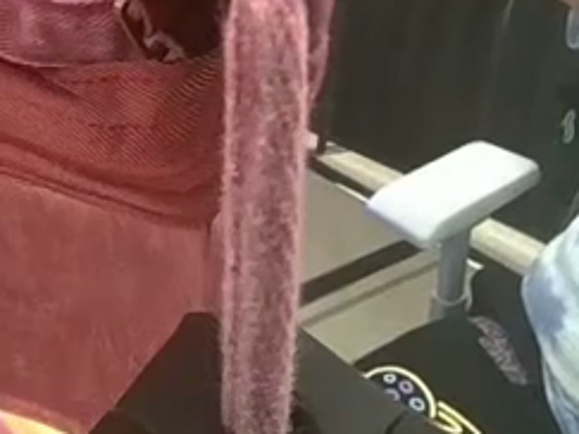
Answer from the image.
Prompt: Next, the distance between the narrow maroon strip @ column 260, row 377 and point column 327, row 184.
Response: 2.45 m

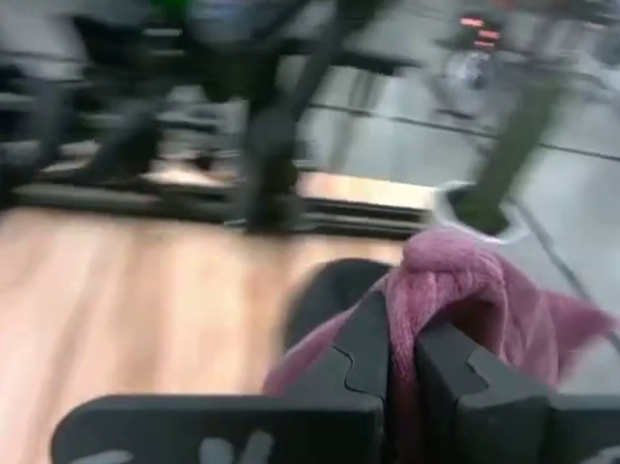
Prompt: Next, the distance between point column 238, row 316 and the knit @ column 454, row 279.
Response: 0.50 m

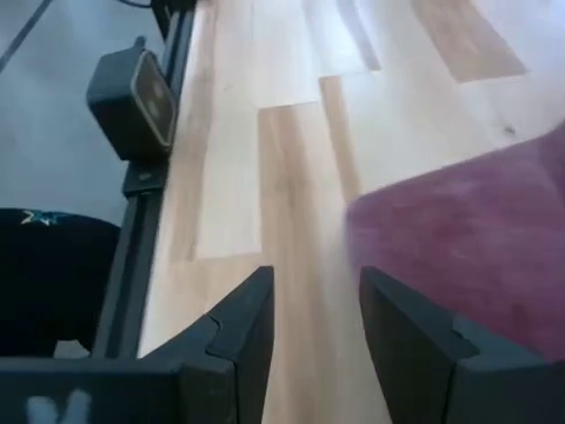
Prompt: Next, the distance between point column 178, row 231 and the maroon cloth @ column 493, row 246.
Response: 0.15 m

